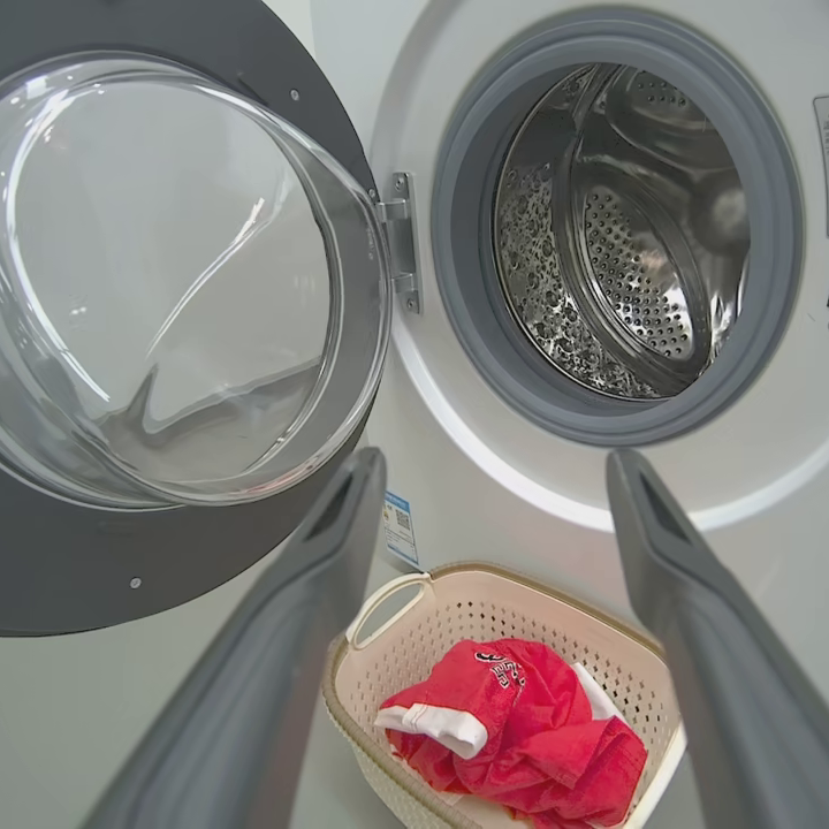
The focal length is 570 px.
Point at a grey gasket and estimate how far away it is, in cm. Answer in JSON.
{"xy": [474, 344], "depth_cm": 55.5}
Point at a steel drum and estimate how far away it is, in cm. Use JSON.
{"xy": [623, 255], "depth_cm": 48.3}
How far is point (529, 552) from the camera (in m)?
0.61
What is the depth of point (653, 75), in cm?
37.8
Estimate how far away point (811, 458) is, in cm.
40.3
